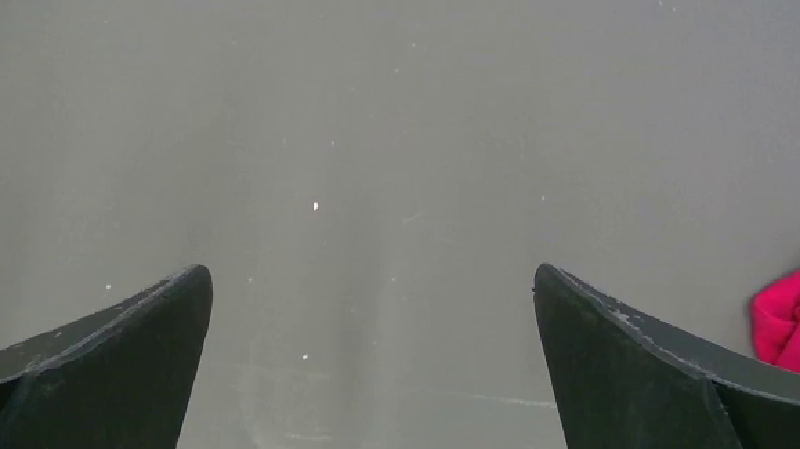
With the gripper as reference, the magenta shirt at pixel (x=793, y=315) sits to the right.
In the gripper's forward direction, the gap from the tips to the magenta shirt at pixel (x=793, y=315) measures 92mm.
